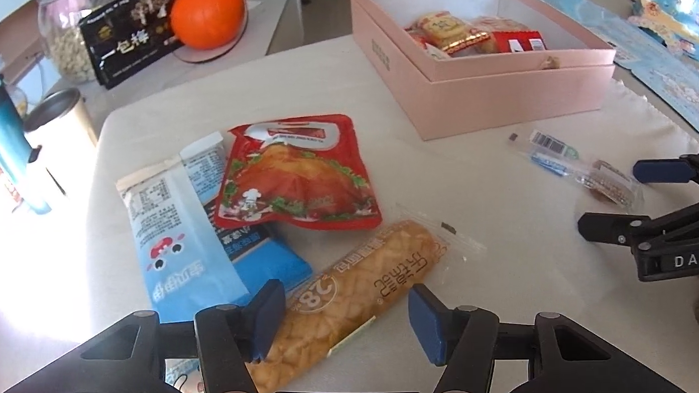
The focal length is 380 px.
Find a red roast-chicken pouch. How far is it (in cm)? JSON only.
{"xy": [300, 171], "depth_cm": 23.1}
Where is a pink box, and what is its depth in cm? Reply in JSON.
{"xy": [459, 95], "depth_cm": 24.7}
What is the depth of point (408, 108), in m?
0.29
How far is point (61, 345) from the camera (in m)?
0.29
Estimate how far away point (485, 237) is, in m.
0.21
